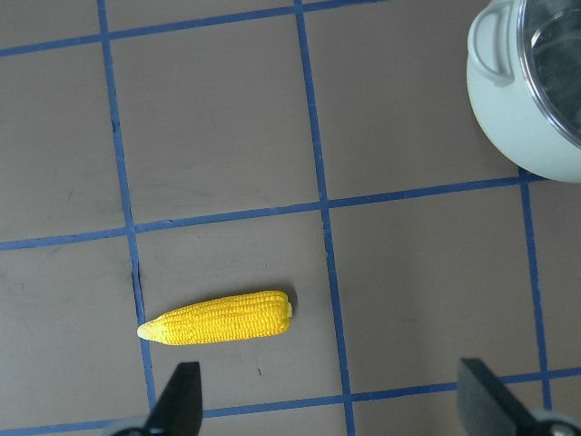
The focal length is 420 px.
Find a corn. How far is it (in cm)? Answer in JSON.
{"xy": [259, 313], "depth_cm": 46.8}
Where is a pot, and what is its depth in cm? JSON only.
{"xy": [523, 72], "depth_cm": 36.4}
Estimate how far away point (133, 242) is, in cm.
51.8
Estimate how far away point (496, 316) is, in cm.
50.5
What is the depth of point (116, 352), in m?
0.522
